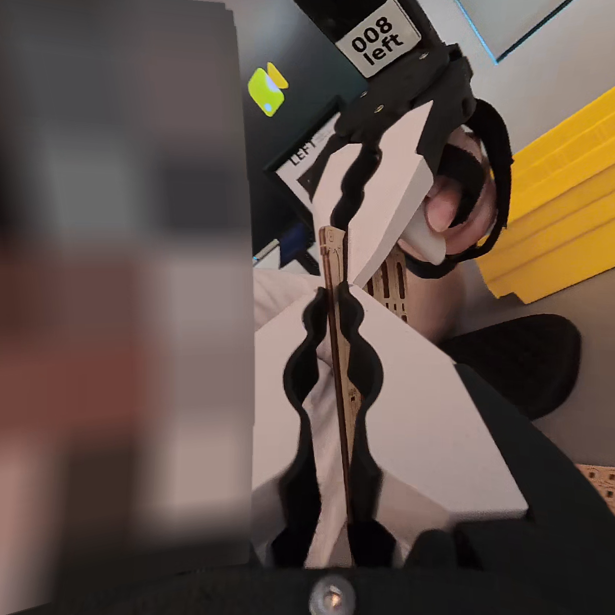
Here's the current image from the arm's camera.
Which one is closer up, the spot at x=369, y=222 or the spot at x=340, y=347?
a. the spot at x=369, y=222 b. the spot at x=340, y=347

b.

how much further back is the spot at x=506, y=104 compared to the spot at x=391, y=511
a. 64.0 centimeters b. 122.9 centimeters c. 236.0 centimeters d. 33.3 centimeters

c.

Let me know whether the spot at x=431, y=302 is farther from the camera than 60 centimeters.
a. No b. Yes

a.

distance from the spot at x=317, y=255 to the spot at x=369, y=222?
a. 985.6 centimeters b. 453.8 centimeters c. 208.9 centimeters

c.

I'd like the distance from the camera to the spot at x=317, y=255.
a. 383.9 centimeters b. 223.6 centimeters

b.

